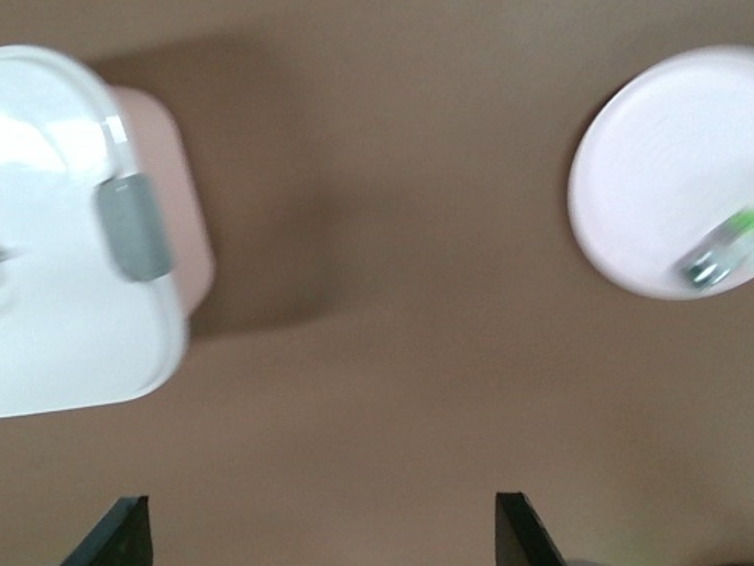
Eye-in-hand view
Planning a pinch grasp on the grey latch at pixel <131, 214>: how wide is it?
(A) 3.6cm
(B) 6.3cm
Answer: (A) 3.6cm
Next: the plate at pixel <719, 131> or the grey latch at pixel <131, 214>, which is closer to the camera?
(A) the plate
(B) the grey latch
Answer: (B) the grey latch
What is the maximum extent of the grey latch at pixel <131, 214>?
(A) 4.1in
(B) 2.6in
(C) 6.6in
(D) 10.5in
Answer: (B) 2.6in
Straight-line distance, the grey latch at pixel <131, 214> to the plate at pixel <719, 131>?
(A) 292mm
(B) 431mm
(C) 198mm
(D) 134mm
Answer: (B) 431mm
